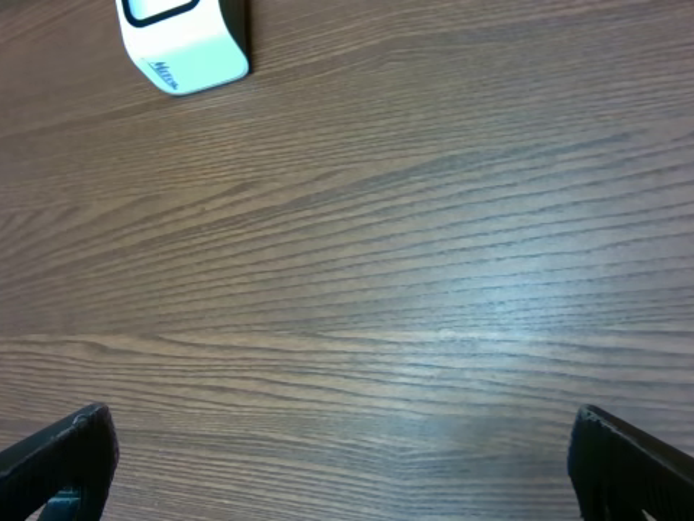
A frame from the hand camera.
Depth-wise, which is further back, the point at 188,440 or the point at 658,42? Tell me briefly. Probably the point at 188,440.
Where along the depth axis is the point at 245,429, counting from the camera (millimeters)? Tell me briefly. 334 millimeters from the camera.
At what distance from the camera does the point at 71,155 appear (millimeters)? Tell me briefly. It's 446 millimeters away.
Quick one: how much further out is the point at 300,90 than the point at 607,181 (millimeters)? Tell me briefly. Something like 86 millimeters.
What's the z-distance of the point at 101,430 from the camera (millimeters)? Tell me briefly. It's roughly 90 millimeters from the lens.
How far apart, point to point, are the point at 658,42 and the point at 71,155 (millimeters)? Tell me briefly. About 489 millimeters.
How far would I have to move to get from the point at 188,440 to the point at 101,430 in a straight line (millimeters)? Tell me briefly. ~284 millimeters
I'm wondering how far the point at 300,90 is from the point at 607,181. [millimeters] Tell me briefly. Estimated: 234 millimeters.
